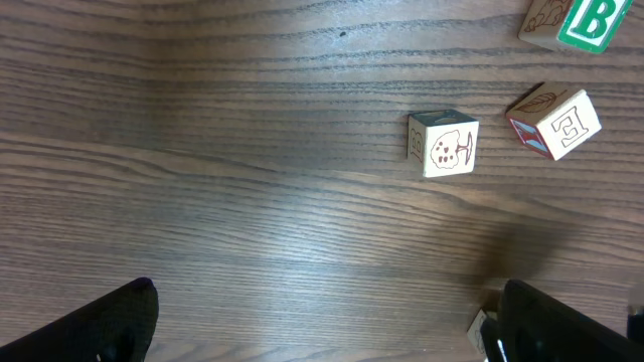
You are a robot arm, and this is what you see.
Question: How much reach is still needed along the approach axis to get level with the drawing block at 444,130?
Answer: About 9.9 cm along the axis.

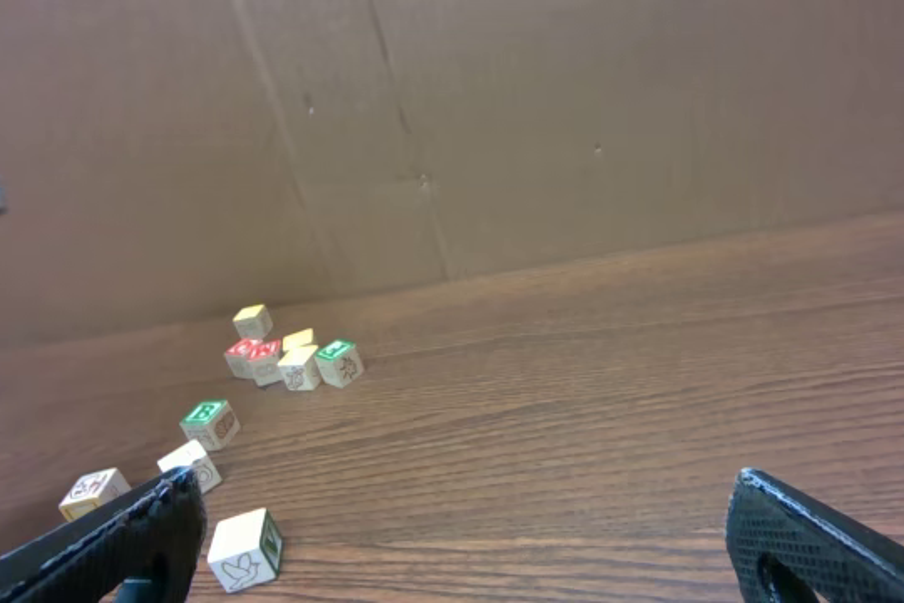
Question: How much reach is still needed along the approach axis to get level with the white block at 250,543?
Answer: About 14.9 cm along the axis.

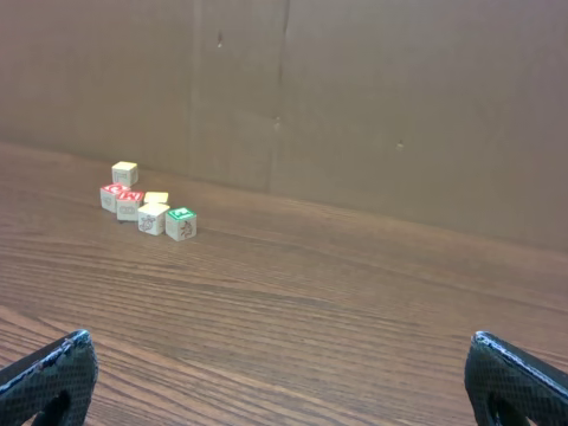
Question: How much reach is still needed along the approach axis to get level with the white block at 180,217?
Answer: About 35.8 cm along the axis.

